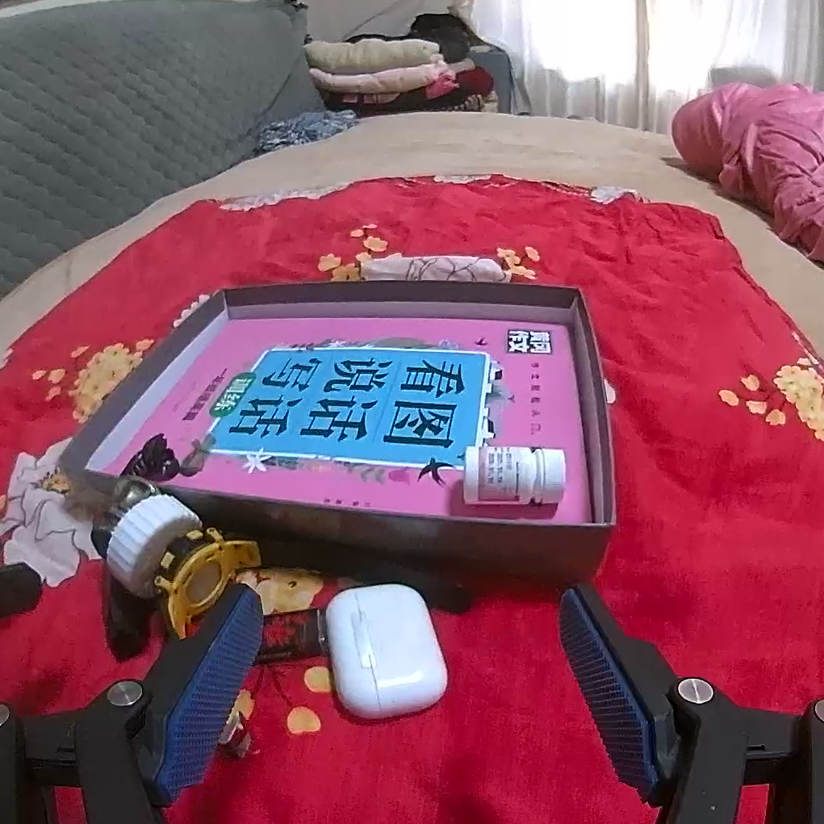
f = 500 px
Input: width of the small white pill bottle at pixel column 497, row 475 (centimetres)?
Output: Edge to edge, the small white pill bottle at pixel column 497, row 475 spans 2.6 cm.
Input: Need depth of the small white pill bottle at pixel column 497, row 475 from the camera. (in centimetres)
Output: From the lens, the small white pill bottle at pixel column 497, row 475 is about 21.9 cm away.
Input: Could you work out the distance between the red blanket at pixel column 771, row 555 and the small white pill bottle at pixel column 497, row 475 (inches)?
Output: In the real scene, the red blanket at pixel column 771, row 555 and the small white pill bottle at pixel column 497, row 475 are separated by 5.9 in, point to point.
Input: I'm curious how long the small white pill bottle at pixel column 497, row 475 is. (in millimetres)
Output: The length of the small white pill bottle at pixel column 497, row 475 is about 46 mm.
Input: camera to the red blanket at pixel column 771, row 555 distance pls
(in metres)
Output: The red blanket at pixel column 771, row 555 is at a depth of 0.200 m.
